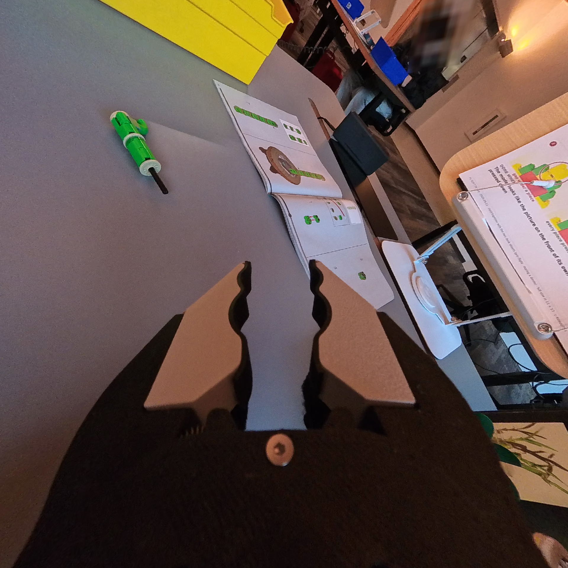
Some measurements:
Which one's nearer, the open instruction booklet at <295, 184> or the short green bamboo stalk segment at <135, 144>?
A) the open instruction booklet
B) the short green bamboo stalk segment
B
Find the depth of pixel <519, 204>.
A) 52.3 inches
B) 12.3 inches
C) 5.9 inches
D) 25.3 inches
B
Work out how far the grey table at <92, 246> is from the camera's viewpoint.
A) 12.0 inches
B) 6.3 inches
C) 3.3 inches
D) 22.7 inches
B
Checking: how far is pixel <146, 177> from my camera right now?
A) 4.8 inches
B) 8.2 inches
B
